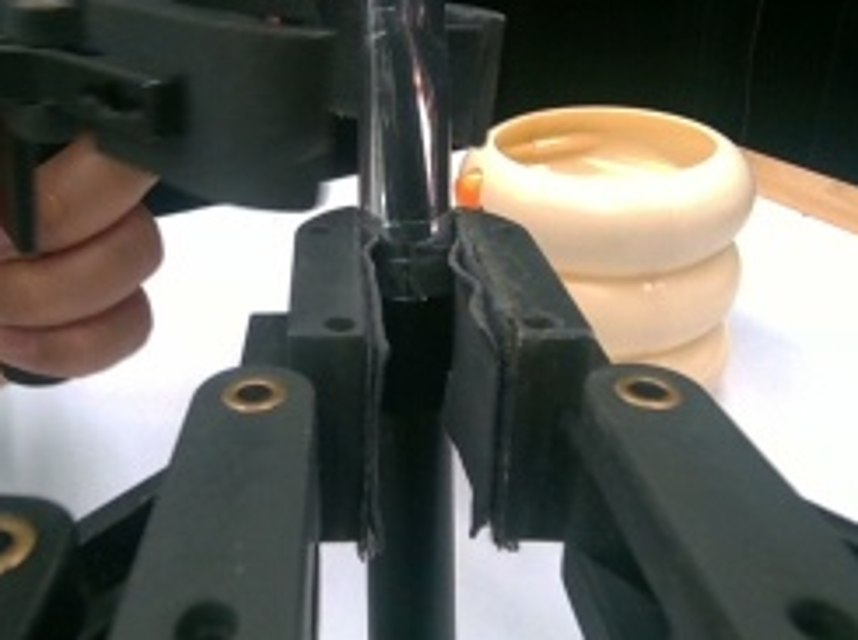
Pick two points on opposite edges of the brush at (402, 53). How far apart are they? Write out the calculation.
True size: about 1.0 cm
Edges: (364, 54), (445, 53)
Size in pixels = sqrt((445 - 364)^2 + (54 - 53)^2) = 81 px
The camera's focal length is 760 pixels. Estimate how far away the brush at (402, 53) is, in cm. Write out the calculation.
Distance from the camera = focal length * true size / size in pixels = 760 * 1.0 / 81 = 9.4 cm
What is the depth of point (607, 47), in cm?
126.4
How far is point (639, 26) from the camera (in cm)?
127.3
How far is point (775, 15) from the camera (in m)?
1.269
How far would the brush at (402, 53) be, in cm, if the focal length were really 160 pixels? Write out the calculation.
Distance from the camera = focal length * true size / size in pixels = 160 * 1.0 / 81 = 2.0 cm
